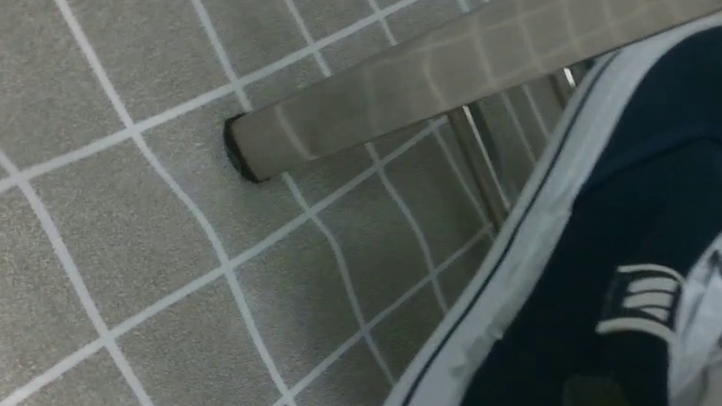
farther from camera: the shelf leg @ column 489, row 72 than point column 289, row 394?
(A) No
(B) Yes
=> (A) No
Tell me which of point column 331, row 166 and point column 625, row 401 is more distant from the lens.
(A) point column 331, row 166
(B) point column 625, row 401
=> (A) point column 331, row 166
What depth does the camera see point column 517, row 17 at?
(A) 32.3 cm
(B) 58.3 cm
(C) 17.9 cm
=> (C) 17.9 cm
depth of point column 369, row 319
(A) 6.8 cm
(B) 60.1 cm
(C) 29.1 cm
(D) 14.1 cm
=> (C) 29.1 cm
Of the two, point column 430, row 357 and point column 630, row 128, which one is farther back?
(A) point column 430, row 357
(B) point column 630, row 128
=> (B) point column 630, row 128
What is the Euclidean distance between point column 430, row 357 and the shelf leg @ column 489, row 72?
(A) 3.8 cm
(B) 23.3 cm
(C) 12.7 cm
(D) 6.9 cm
=> (D) 6.9 cm
